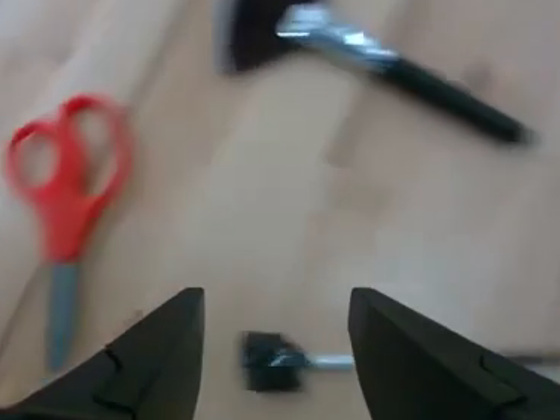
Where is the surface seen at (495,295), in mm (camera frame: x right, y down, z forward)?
(91, 37, 214)

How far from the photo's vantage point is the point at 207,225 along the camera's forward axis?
21.5cm

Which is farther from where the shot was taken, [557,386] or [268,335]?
[268,335]

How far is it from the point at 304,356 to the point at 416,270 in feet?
0.20

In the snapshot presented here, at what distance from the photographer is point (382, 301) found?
0.10 metres

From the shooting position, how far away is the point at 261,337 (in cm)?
20.6

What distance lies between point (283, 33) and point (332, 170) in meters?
0.07

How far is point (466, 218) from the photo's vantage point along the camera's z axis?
220 mm

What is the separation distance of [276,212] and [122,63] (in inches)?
4.07

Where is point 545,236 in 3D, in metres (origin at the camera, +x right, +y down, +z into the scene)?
(0.115, 0.012, 0.219)

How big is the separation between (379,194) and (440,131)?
0.133 feet

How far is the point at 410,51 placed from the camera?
0.23m

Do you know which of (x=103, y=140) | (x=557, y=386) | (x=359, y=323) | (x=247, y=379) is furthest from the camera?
(x=103, y=140)

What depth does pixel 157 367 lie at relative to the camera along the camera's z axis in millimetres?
66

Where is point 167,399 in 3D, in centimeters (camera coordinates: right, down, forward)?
(-1.7, 2.8, 7.0)

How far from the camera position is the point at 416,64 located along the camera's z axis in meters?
0.22

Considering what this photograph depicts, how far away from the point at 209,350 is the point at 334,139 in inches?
4.32

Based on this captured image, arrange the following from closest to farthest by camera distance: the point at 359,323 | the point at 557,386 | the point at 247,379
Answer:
the point at 557,386, the point at 359,323, the point at 247,379

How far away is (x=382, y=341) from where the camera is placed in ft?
0.29

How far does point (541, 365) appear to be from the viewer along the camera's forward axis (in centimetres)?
20.9

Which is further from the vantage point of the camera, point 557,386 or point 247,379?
point 247,379

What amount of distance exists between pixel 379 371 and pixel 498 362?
2.4 centimetres
